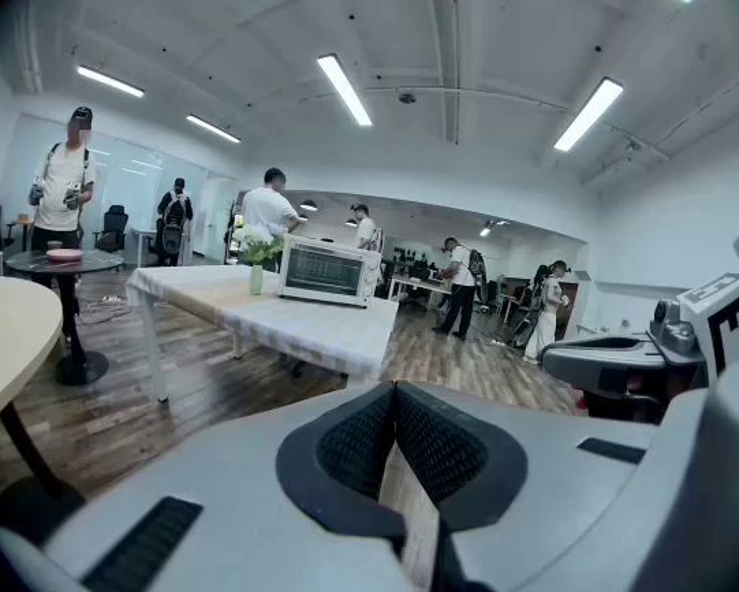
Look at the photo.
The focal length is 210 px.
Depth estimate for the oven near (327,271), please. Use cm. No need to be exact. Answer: 100 cm
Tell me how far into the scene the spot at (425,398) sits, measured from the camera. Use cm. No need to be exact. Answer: 9 cm
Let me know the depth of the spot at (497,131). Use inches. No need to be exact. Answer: 109 in
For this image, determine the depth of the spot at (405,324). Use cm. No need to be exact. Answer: 387 cm
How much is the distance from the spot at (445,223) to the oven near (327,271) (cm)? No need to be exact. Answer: 492 cm
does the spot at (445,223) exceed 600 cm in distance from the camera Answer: No
